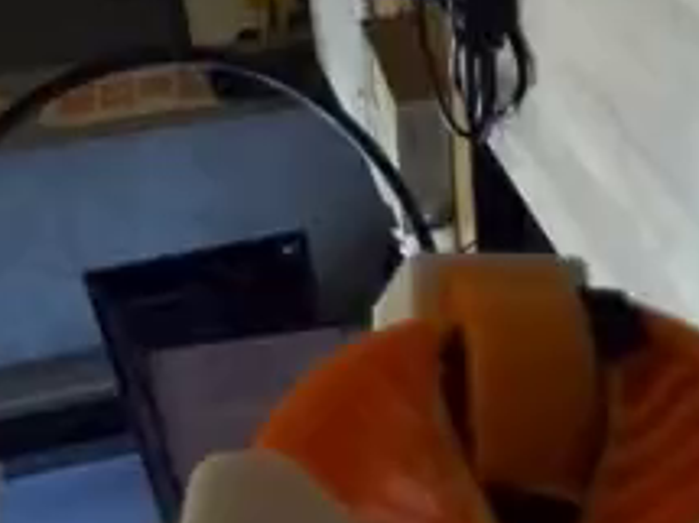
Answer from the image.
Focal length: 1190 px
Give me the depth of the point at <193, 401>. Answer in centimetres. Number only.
122
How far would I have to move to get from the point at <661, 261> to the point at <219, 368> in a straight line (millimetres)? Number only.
729
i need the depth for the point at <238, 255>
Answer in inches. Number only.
79
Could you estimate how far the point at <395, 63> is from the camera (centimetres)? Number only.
151
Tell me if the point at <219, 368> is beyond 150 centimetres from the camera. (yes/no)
no
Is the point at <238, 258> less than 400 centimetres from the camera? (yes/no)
yes
